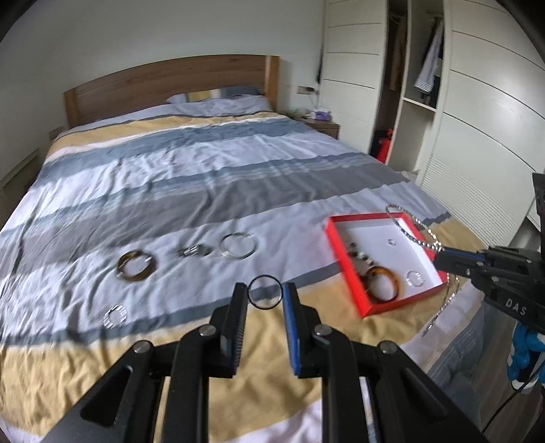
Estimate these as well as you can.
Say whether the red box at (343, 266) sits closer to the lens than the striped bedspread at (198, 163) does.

Yep

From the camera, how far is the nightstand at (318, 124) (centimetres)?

Depth: 174.9 centimetres.

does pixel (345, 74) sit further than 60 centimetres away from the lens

Yep

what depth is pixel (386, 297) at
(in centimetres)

Estimated at 32.3 centimetres.

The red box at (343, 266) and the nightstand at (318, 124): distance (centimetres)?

Estimated: 169.4 centimetres.

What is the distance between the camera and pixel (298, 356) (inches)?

About 2.6 inches from the camera.

